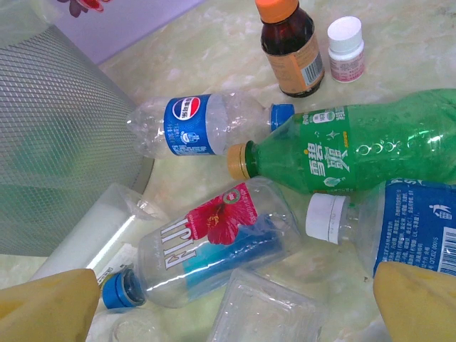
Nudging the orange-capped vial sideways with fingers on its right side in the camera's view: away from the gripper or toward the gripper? toward the gripper
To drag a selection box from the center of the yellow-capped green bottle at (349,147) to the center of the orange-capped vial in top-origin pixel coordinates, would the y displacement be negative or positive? negative
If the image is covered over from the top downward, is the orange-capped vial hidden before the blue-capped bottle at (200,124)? yes
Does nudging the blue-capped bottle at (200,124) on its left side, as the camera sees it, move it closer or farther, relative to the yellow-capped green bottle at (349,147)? closer
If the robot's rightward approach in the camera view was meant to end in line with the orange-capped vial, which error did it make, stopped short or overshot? stopped short
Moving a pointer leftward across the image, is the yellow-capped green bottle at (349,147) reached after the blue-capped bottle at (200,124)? no
